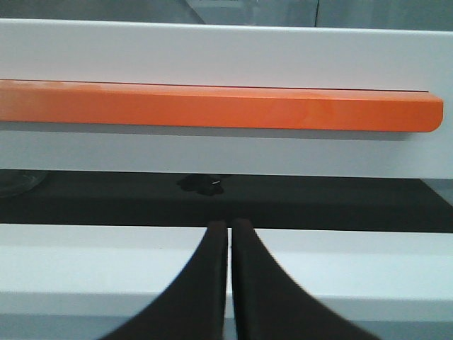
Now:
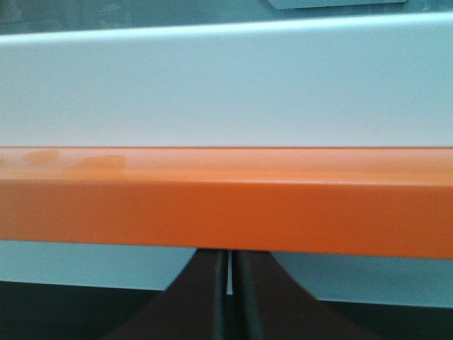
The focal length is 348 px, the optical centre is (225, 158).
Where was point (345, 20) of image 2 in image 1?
[201, 25]
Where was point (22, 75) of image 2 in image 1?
[46, 39]
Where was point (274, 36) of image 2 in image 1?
[172, 29]
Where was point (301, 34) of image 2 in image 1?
[183, 29]
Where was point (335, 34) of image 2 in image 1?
[198, 30]
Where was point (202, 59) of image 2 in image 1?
[139, 37]
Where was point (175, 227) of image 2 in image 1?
[124, 110]
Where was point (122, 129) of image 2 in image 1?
[97, 70]
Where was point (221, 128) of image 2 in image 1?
[148, 72]
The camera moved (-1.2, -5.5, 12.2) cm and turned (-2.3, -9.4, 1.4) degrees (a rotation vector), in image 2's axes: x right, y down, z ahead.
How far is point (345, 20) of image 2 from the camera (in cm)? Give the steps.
Same point in image 1: (201, 25)
Lens distortion: small
Corrected for the turn = (201, 25) rotated by (2.3, 9.4, -1.4) degrees = (255, 8)
Shift in x = 255 - 345 = -90 px
Pixels from centre = 255 - 225 = 30 px
Depth = (focal length * move right - pixels from centre * move ahead) / shift = (348 * (-1.2) - 30 * 12.2) / (-90) = (-417.6 - 366) / (-90) = -783.6 / (-90) = 8.7 cm
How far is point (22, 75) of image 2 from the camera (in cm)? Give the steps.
Same point in image 1: (46, 39)
Lens distortion: small
Corrected for the turn = (46, 39) rotated by (2.3, 9.4, -1.4) degrees = (108, 35)
Shift in x = 108 - 22 = 86 px
Pixels from centre = 108 - 225 = -117 px
Depth = (focal length * move right - pixels from centre * move ahead) / shift = (348 * (-1.2) - (-117) * 12.2) / 86 = (-417.6 - (-1427.4)) / 86 = 1009.8 / 86 = 11.7 cm
